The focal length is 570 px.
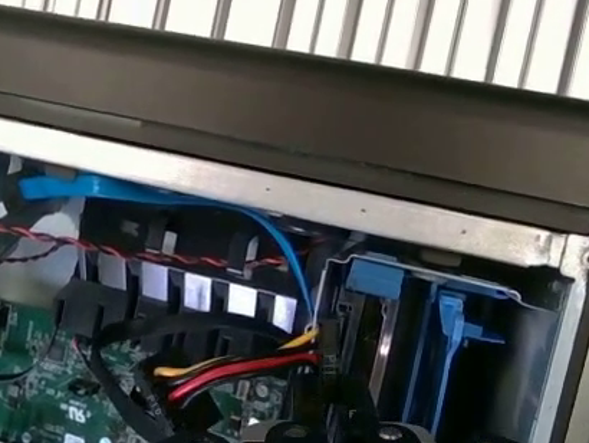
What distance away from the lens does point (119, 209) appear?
249 mm

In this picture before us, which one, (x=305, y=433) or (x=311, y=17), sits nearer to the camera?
(x=305, y=433)

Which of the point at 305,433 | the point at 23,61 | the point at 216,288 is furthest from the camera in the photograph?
the point at 216,288

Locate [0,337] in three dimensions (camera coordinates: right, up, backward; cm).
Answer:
(-18.8, -7.4, -35.5)

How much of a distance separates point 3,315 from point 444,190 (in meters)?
0.305

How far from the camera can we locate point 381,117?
0.159 meters

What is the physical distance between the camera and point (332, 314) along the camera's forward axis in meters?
0.183

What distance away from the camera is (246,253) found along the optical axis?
230mm

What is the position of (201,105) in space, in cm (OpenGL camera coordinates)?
(-2.8, 3.4, -16.9)

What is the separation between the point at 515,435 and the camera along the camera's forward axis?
187 mm

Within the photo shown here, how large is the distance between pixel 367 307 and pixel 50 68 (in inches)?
4.95

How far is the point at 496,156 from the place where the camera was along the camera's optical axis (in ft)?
0.505

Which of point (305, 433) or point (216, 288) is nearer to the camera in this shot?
point (305, 433)

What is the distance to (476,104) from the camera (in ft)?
0.515

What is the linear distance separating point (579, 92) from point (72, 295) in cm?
28.8

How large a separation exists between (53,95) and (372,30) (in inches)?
8.34

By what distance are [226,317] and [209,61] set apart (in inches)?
4.61

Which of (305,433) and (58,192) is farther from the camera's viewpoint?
(58,192)

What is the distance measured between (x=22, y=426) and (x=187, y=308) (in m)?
0.186

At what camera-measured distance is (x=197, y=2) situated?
0.355 m

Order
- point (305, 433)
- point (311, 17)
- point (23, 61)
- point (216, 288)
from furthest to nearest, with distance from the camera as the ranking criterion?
point (311, 17) > point (216, 288) > point (23, 61) > point (305, 433)

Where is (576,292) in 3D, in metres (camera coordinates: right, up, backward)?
(0.076, -0.019, -0.152)

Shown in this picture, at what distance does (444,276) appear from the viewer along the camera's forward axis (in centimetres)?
17.4
